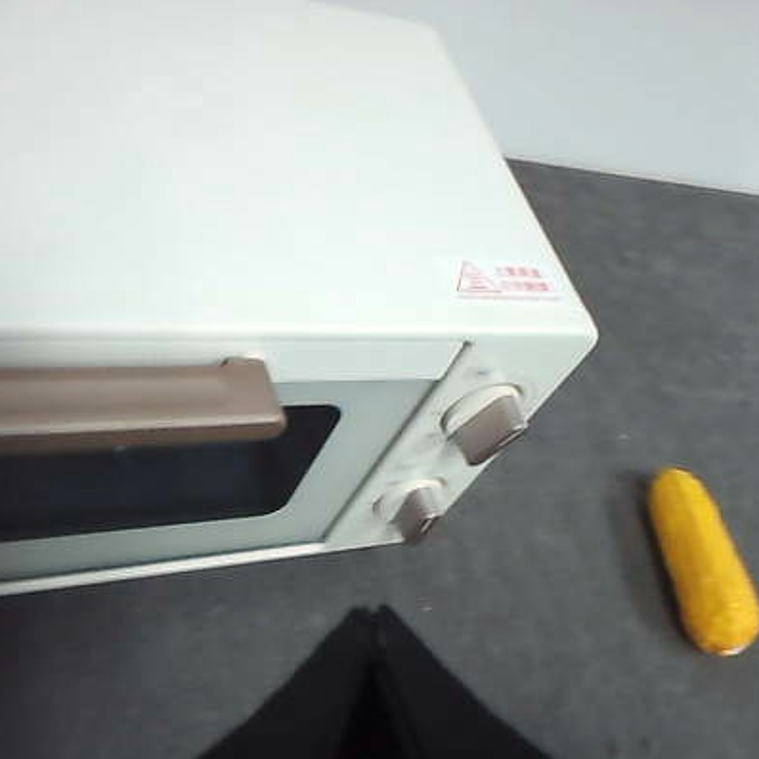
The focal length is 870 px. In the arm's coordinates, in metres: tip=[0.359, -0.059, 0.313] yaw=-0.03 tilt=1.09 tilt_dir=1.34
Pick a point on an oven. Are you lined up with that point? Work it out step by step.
Oven: at (125, 285)
Spot straight below the gripper: below the image
Offset right in the image ≈ -0.050 m
Offset up in the image ≈ 0.162 m
Image right, in the arm's axes = (cos(yaw), sin(yaw)) = (cos(-0.03), sin(-0.03)) = (1.000, -0.030)
Image up, in the arm's axes = (-sin(yaw), cos(yaw)) = (0.030, 1.000)
Move = offset right · image right + offset up · image up = -0.050 · (1.000, -0.030) + 0.162 · (0.030, 1.000) = (-0.045, 0.164) m
New position = tip + move = (0.359, -0.059) + (-0.045, 0.164) = (0.314, 0.105) m
Distance to move = √((-0.045)² + 0.164²) = 0.170 m
Lined up (within 0.02 m)? 0.170 ≥ 0.02, so no
